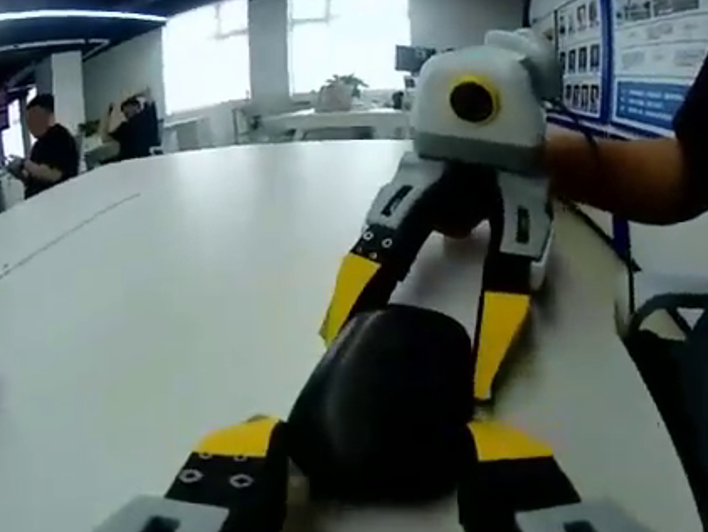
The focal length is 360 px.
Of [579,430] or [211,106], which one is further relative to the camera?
[211,106]

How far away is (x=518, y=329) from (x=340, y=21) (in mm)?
4896

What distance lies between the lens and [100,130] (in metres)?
3.105

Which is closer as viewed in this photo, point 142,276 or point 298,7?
point 142,276

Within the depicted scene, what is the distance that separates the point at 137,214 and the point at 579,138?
499mm

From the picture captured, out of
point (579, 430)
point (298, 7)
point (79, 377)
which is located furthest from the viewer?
point (298, 7)

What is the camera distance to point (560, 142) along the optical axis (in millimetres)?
244

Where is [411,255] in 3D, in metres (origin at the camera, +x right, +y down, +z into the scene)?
(0.031, -0.006, 0.192)

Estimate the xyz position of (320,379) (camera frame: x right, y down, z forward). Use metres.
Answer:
(-0.011, 0.037, 0.112)

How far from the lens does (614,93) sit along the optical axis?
1.606m

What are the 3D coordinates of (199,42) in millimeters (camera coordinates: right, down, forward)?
(-2347, -3266, 4147)

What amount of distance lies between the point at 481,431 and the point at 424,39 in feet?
15.645

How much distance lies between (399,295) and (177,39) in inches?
232.92

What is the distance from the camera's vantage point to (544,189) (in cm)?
17.1

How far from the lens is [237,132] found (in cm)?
445.7

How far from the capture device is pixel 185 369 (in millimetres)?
161

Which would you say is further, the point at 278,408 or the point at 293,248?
the point at 293,248

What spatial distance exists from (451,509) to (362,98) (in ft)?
10.916

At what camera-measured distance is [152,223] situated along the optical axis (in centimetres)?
36.2

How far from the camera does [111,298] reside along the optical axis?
0.720ft

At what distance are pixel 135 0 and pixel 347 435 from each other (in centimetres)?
553.5

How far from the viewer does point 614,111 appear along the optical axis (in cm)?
164.8

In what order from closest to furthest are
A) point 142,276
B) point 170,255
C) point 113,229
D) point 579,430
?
point 579,430 → point 142,276 → point 170,255 → point 113,229
